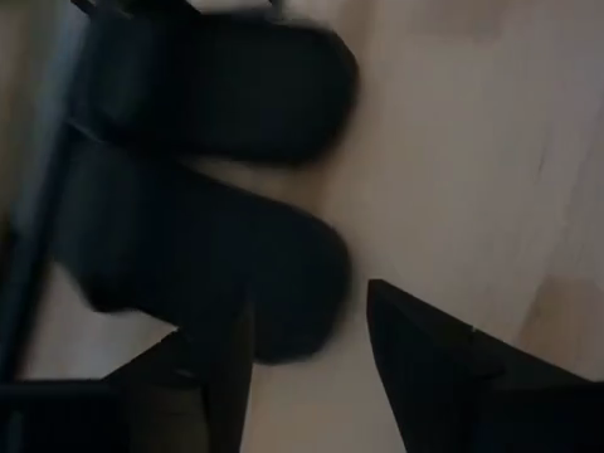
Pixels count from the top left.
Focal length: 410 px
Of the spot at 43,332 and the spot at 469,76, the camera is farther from the spot at 43,332.
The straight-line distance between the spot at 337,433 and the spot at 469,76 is 19cm.
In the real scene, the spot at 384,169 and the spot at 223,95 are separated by 10cm, point to point.
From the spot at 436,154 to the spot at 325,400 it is 14cm.
